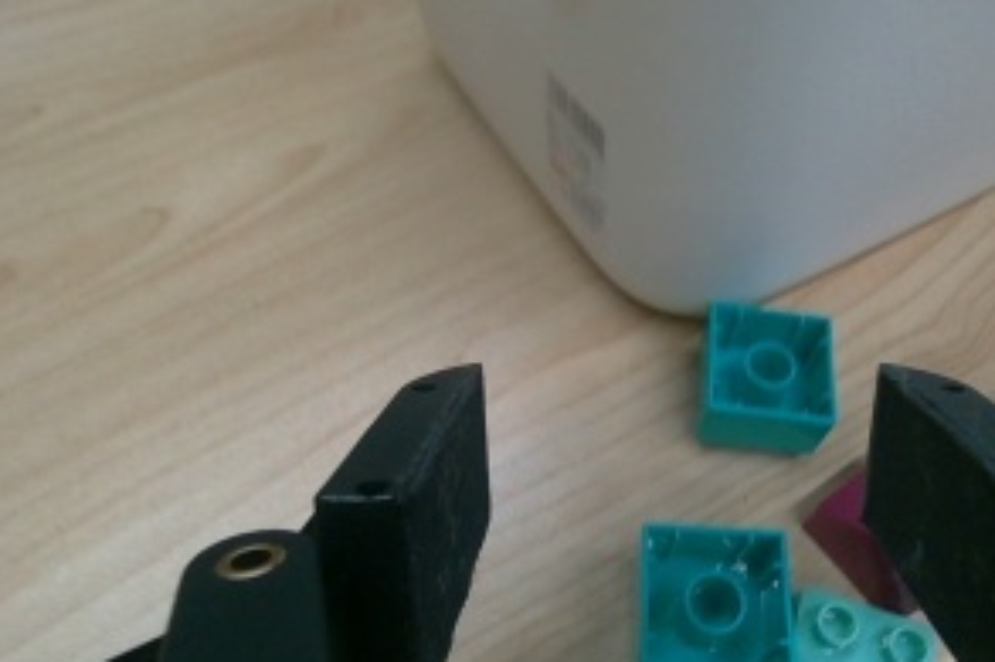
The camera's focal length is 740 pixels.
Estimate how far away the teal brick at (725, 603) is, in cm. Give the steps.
Actual span ≈ 3.2 cm
Edge pixels: (641, 600), (794, 607)
Span in pixels = √((794 − 641)² + (607 − 600)²) = 153 px
Distance from the camera = focal length × actual span ÷ span in pixels = 740 × 3.2 ÷ 153 = 15.5 cm
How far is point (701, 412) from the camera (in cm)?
18.4
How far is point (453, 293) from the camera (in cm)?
21.4
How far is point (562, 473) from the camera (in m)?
0.189
